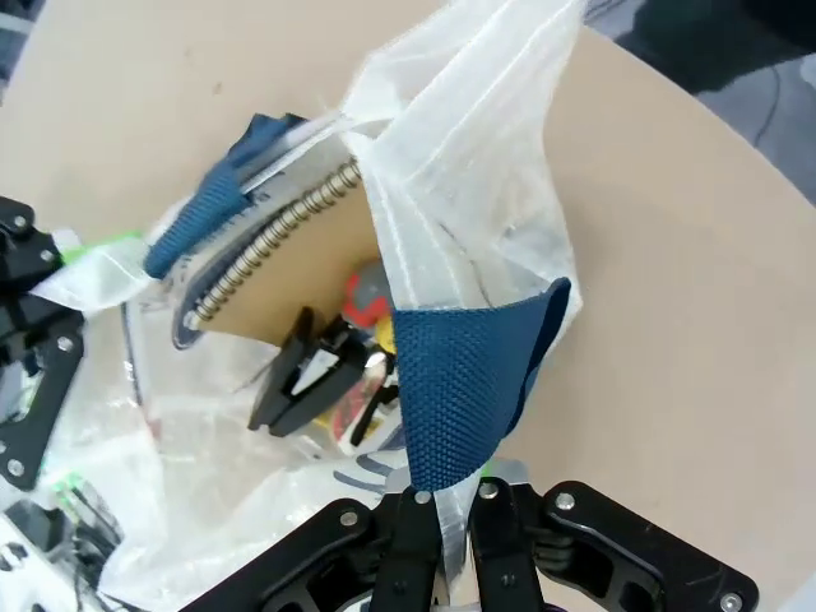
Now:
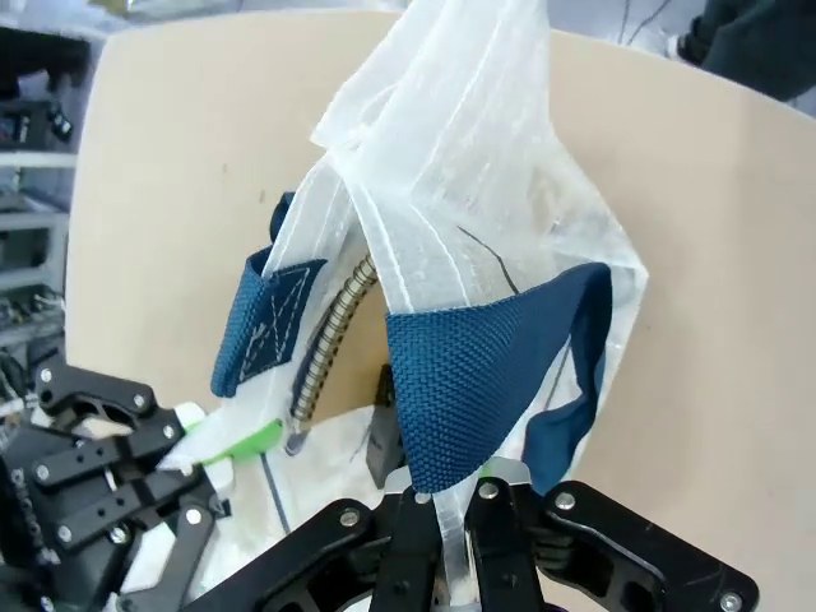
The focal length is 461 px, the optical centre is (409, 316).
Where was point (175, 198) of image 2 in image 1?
[127, 71]
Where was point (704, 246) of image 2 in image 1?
[643, 255]
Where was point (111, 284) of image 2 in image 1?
[35, 150]
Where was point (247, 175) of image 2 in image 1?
[210, 64]
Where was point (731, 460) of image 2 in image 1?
[619, 465]
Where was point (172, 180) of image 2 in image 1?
[131, 53]
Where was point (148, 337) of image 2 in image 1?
[58, 212]
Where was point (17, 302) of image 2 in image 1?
out of view
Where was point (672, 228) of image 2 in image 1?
[617, 230]
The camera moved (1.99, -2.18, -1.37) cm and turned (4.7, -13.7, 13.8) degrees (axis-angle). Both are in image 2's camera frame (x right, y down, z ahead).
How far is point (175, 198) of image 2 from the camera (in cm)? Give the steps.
Match in image 1: (127, 71)
Lens distortion: too large to triangulate
Depth ≈ 45.0 cm
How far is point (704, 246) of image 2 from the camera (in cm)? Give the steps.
Match in image 1: (643, 255)
Lens distortion: too large to triangulate
Depth ≈ 29.3 cm
